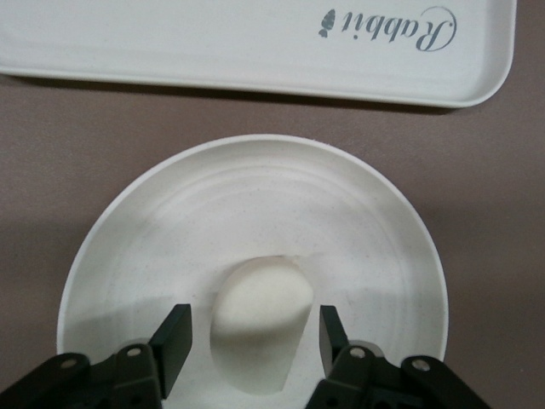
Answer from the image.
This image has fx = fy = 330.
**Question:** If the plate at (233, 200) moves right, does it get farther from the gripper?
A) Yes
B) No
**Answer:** B) No

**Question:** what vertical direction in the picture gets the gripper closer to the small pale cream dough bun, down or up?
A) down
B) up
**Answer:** B) up

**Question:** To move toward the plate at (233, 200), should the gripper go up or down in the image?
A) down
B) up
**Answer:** B) up

